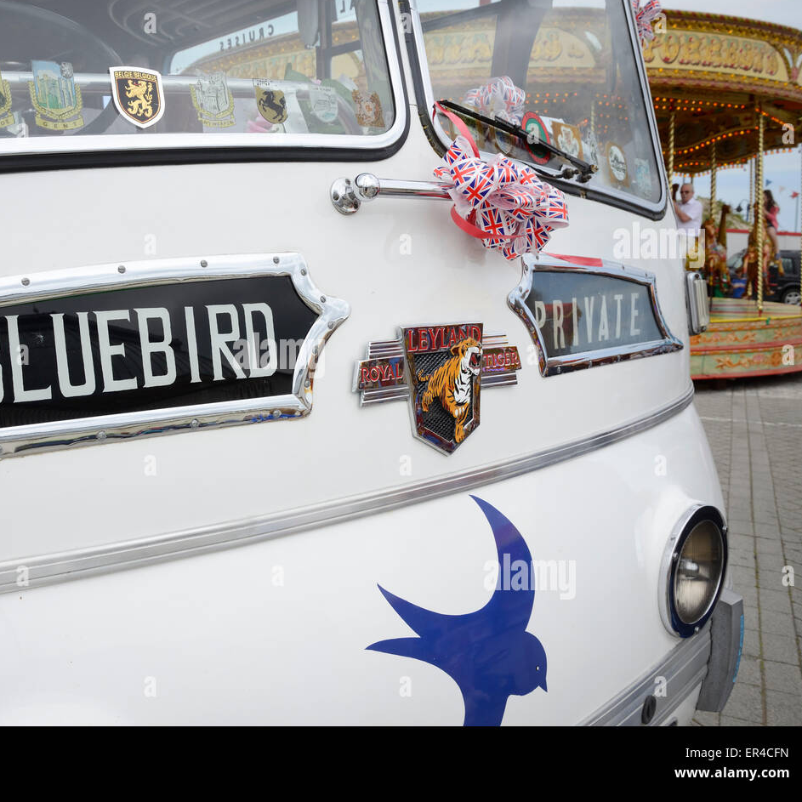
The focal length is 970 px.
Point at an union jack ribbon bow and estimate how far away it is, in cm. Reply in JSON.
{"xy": [499, 198], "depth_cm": 145.3}
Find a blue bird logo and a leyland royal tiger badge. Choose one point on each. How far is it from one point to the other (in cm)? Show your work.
Blue bird logo: at (480, 635), depth ≈ 144.6 cm
Leyland royal tiger badge: at (438, 378), depth ≈ 149.2 cm
Difference across the image ≈ 39.0 cm
Depth difference = 149.2 - 144.6 = 4.6 cm
Straight-line distance = sqrt(difference across the image^2 + depth difference^2) = sqrt(39.0^2 + 4.6^2) = 39.3 cm
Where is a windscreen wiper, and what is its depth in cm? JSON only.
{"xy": [521, 132], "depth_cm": 165.8}
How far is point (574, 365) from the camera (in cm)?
172.6
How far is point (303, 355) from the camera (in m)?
1.364
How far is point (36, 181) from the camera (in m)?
1.216
